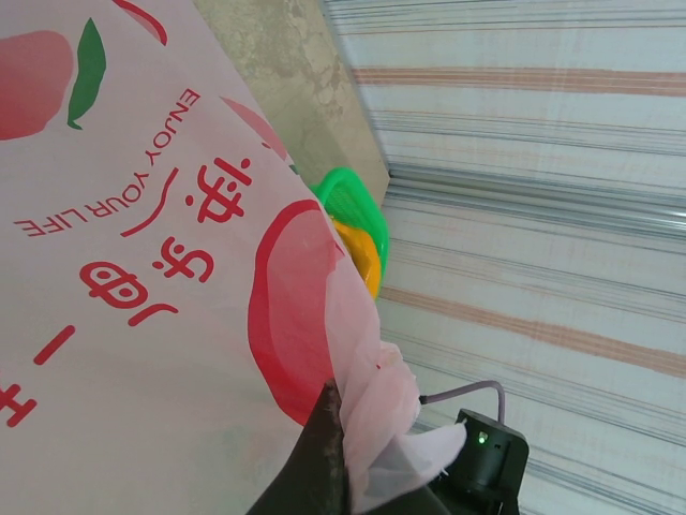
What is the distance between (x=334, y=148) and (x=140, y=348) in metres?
0.503

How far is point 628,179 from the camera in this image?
2.306 feet

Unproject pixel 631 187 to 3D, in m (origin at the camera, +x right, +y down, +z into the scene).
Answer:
(0.509, -0.117, 0.717)

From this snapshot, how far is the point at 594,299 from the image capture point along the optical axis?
0.741 meters

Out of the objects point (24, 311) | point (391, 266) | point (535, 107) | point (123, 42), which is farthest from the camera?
point (391, 266)

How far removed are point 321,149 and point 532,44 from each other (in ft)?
0.994

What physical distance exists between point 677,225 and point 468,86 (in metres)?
0.457

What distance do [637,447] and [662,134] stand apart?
480 millimetres

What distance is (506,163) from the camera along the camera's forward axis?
0.778m

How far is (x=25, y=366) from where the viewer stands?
0.165 metres

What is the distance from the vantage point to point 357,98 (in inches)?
26.35

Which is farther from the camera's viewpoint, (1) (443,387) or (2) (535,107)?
(1) (443,387)

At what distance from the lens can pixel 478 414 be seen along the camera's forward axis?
0.411 m

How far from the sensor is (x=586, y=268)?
2.499ft

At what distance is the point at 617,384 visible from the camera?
68.8 centimetres

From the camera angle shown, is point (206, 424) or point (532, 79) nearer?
point (206, 424)

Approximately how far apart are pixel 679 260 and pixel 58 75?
902 mm

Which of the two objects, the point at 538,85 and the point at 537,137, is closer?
the point at 538,85

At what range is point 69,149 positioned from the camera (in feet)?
0.660

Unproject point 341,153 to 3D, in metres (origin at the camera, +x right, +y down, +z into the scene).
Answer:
(0.004, -0.158, 0.658)

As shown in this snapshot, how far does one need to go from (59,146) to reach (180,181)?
2.38 inches

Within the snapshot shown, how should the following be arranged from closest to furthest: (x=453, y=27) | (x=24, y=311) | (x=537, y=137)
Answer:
(x=24, y=311) < (x=453, y=27) < (x=537, y=137)

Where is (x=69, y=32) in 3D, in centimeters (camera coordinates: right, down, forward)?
(-13.3, -11.0, 20.4)
